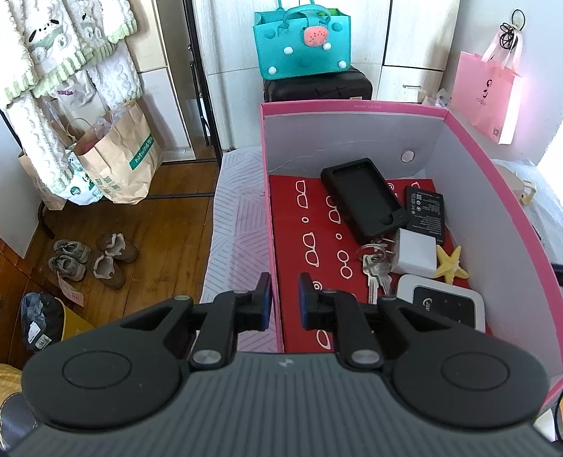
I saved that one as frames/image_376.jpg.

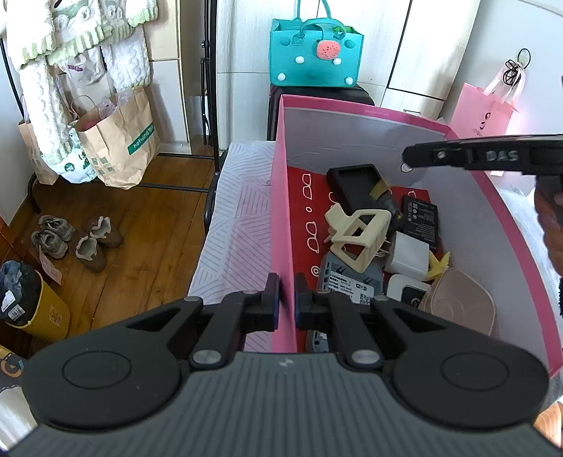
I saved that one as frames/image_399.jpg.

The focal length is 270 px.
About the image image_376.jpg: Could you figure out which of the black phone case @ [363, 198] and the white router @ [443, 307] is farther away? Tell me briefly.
Looks like the black phone case.
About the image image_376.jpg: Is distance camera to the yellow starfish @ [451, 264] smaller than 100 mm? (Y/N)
N.
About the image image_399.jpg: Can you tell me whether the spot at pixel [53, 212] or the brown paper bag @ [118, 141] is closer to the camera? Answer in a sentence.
It's the brown paper bag @ [118, 141].
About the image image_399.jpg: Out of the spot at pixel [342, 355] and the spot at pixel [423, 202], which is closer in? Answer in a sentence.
That's the spot at pixel [342, 355].
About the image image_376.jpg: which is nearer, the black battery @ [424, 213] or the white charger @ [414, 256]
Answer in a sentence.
The white charger is closest.
